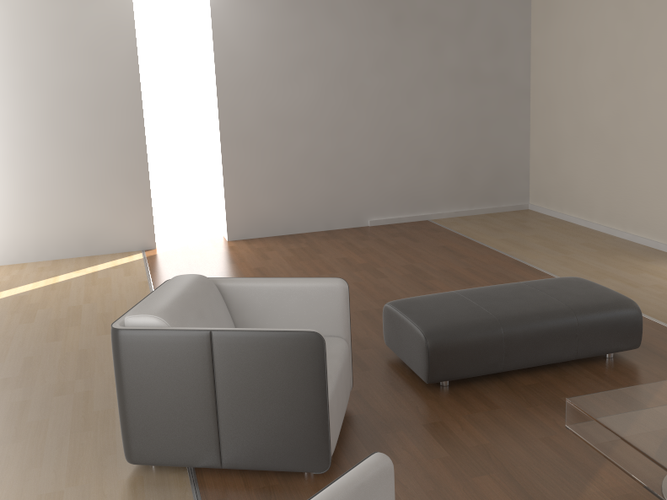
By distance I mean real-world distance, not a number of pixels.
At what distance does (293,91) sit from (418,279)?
2.54 m

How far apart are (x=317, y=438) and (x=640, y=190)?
4.68 m

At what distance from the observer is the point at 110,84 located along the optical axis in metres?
6.82

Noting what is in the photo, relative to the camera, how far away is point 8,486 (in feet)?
10.4

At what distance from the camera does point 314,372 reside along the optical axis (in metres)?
2.97

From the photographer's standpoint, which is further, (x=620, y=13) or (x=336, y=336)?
(x=620, y=13)

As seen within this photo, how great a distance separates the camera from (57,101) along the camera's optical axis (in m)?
6.73

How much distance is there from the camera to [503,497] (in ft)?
9.70

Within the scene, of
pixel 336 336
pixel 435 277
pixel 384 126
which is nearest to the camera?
pixel 336 336

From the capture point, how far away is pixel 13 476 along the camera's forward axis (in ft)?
10.6

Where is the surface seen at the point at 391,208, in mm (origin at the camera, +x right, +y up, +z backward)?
(615, 439, -7913)

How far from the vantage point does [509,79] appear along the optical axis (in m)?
7.98

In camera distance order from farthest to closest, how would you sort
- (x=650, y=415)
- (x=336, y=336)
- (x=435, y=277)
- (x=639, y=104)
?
(x=639, y=104)
(x=435, y=277)
(x=336, y=336)
(x=650, y=415)

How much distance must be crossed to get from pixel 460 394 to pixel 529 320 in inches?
20.8

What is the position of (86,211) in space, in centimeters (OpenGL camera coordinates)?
(-234, 37, -701)

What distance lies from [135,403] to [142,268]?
11.8 ft

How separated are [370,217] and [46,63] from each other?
11.4ft

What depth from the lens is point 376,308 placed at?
5.24 metres

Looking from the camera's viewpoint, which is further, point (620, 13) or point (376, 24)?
point (376, 24)

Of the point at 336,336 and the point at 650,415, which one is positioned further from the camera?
the point at 336,336

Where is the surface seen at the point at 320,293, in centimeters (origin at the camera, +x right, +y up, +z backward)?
(-7, -21, -363)

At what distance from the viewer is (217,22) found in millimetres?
6979

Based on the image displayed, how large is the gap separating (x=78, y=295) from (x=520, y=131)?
16.2ft
